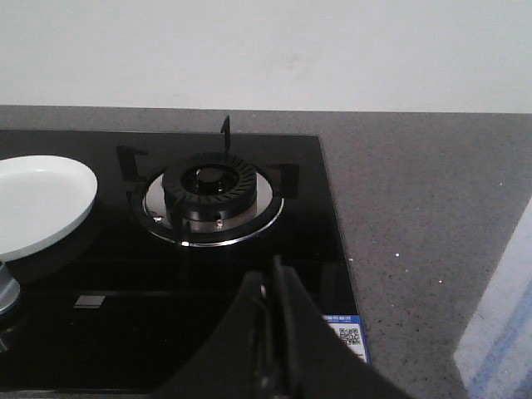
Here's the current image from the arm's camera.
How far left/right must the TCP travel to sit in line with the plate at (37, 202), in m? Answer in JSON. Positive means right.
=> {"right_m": -0.265}
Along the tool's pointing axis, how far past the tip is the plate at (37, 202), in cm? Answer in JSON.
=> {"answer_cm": 34.0}
